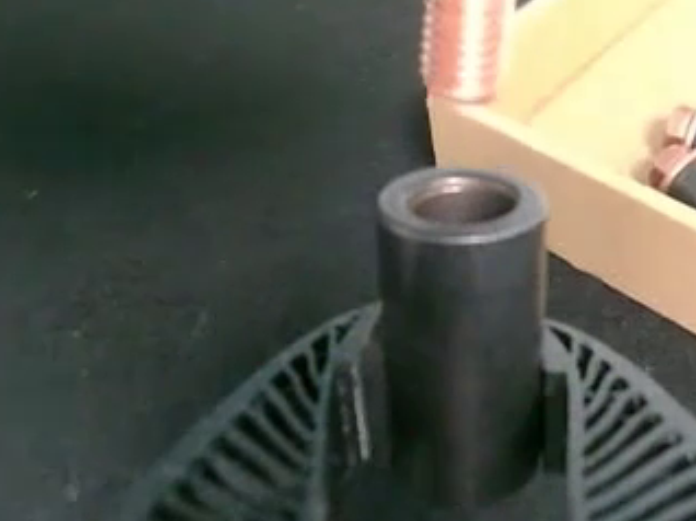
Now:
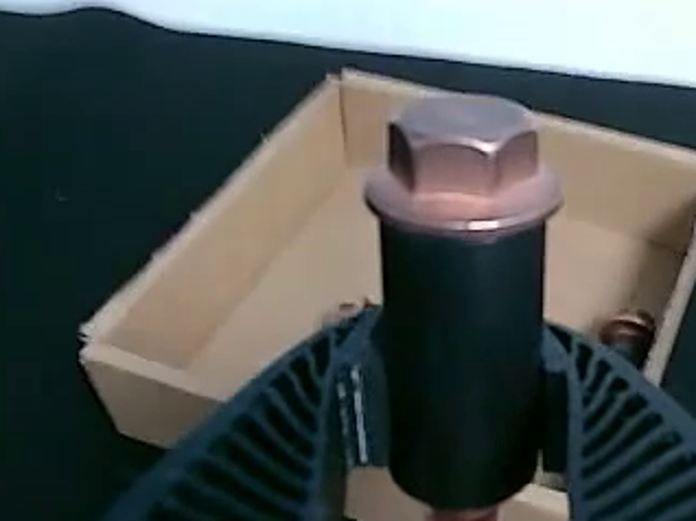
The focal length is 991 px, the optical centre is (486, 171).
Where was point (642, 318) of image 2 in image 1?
out of view
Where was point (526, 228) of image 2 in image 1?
moved
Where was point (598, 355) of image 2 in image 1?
on the gripper
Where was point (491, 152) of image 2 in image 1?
moved
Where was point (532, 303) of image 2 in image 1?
on the gripper
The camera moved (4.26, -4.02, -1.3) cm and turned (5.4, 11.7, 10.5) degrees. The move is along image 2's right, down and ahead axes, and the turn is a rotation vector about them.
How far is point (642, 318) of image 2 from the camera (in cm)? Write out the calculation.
Same point in image 1: out of view, so can't triangulate
Estimated depth: about 33.0 cm
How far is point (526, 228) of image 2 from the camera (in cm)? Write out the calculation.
Same point in image 1: it moved, so can't triangulate
Estimated depth: about 11.2 cm
